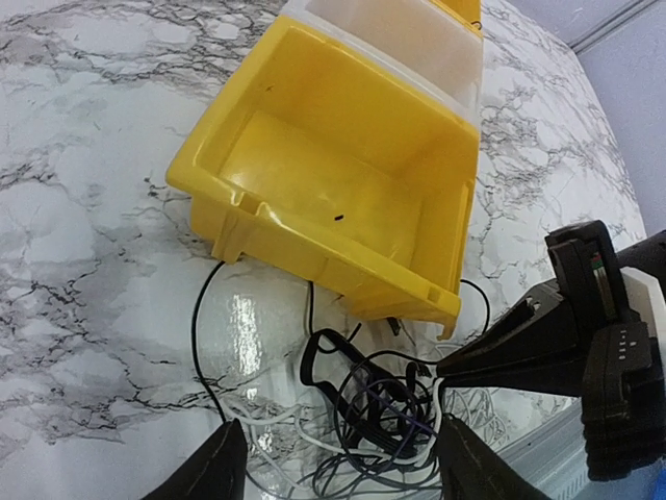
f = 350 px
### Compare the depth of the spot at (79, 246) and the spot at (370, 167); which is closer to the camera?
The spot at (79, 246)

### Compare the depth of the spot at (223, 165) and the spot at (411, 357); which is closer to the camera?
The spot at (223, 165)

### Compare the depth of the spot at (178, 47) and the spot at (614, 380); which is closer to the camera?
The spot at (614, 380)

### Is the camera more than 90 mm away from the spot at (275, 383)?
Yep

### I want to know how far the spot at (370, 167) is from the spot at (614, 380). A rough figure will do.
215 mm

